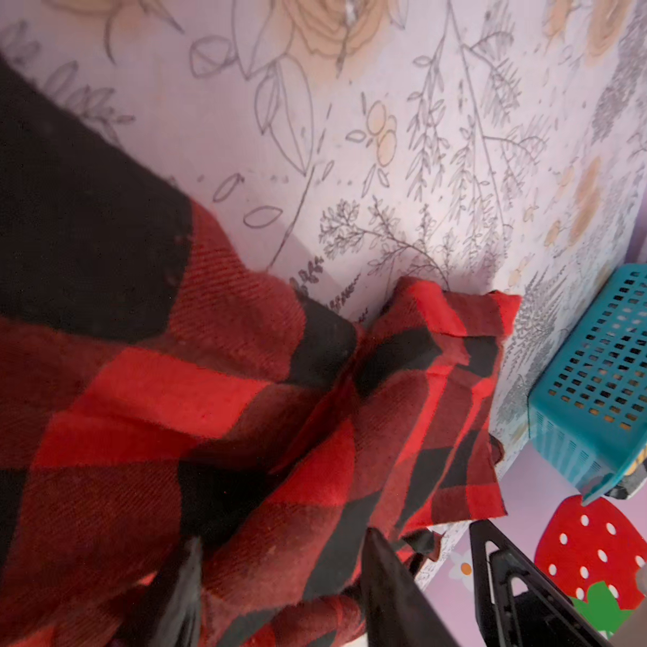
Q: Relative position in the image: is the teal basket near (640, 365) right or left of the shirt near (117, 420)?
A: right
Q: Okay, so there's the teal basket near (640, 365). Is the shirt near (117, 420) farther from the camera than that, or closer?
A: closer
